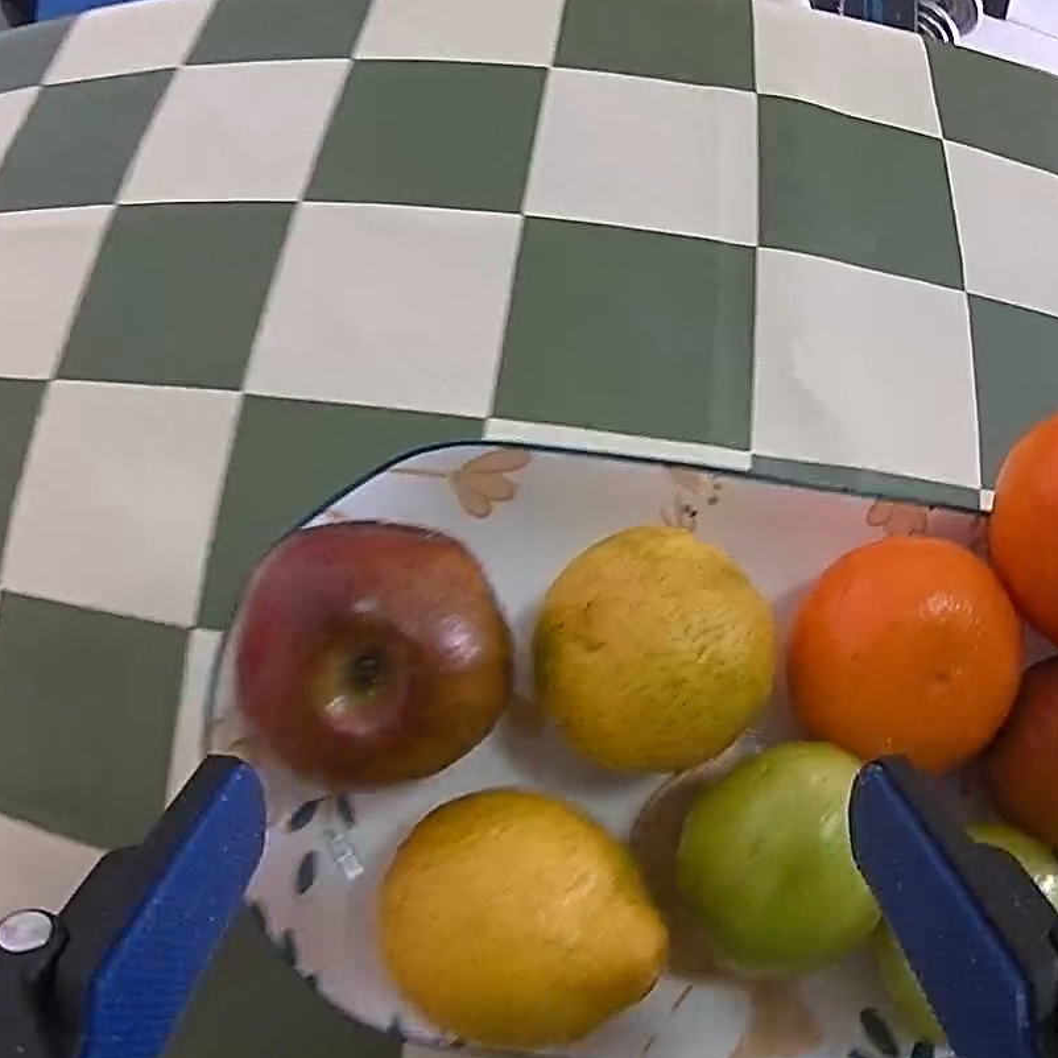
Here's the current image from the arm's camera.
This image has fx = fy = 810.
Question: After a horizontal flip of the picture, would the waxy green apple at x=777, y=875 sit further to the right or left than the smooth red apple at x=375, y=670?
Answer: left

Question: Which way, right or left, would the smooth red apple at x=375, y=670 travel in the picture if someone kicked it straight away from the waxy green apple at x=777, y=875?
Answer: left

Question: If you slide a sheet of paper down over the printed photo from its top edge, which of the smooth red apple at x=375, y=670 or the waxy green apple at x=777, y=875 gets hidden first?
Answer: the smooth red apple

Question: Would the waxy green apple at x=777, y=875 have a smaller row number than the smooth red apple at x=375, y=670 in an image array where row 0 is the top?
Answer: no

